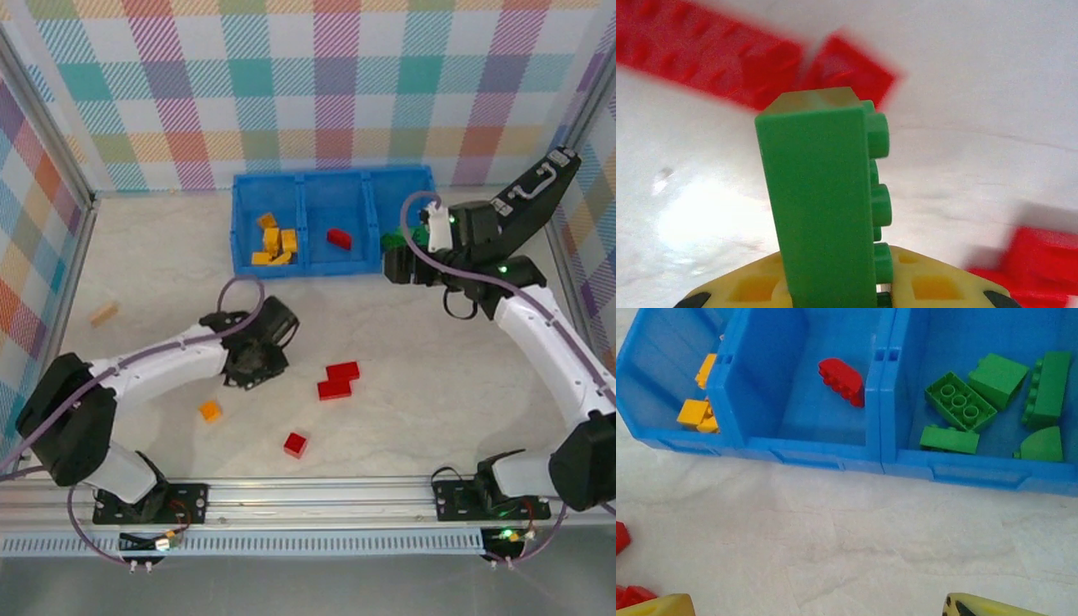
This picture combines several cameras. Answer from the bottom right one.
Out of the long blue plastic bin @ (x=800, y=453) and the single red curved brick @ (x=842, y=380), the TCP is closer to the long blue plastic bin.
